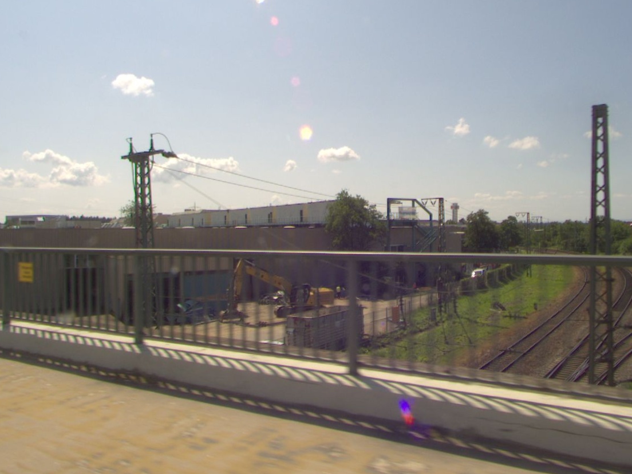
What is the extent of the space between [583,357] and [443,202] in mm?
24134

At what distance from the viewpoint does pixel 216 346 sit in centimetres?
4537

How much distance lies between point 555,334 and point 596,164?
38.8 m

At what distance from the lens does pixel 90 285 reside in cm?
600

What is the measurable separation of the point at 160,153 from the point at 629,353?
3738cm

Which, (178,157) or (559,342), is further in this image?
(559,342)

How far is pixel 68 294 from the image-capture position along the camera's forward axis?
6301 millimetres

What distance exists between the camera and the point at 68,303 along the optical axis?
634cm

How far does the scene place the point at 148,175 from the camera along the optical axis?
24.2 metres

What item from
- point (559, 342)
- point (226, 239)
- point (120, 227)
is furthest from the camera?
point (226, 239)

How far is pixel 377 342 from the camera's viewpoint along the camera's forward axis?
45.9 meters

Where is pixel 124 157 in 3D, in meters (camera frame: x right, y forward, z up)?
(-8.33, 25.08, 3.34)

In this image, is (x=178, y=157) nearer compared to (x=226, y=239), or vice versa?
(x=178, y=157)

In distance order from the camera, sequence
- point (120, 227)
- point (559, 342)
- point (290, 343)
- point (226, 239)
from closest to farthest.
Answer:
point (290, 343), point (559, 342), point (120, 227), point (226, 239)

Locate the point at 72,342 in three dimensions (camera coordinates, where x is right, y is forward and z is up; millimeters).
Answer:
(-2489, 5943, -1045)

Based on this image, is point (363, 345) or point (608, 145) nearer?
point (608, 145)

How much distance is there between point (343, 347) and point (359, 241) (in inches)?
1448

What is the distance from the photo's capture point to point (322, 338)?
39917mm

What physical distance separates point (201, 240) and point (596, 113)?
6361 cm

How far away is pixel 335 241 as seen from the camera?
7884 centimetres

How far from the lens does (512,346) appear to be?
4463 centimetres

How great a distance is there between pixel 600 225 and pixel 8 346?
14.6 meters

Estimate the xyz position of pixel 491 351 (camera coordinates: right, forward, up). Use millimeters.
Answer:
(13873, 43743, -8668)
